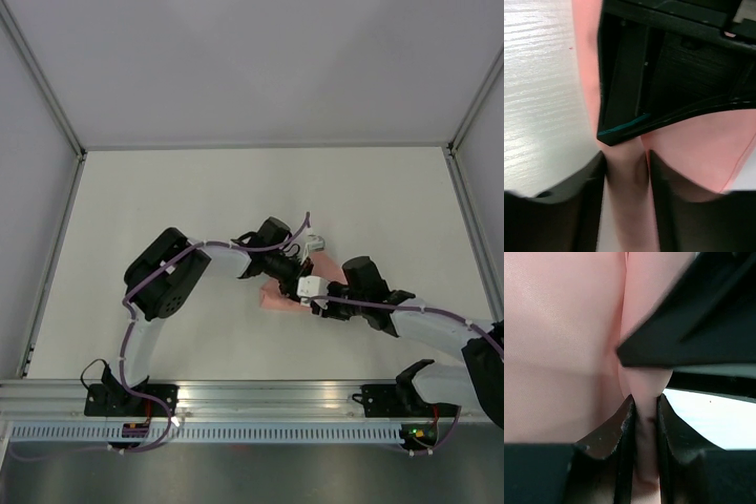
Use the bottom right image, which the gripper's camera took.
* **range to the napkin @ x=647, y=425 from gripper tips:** 0.021 meters.
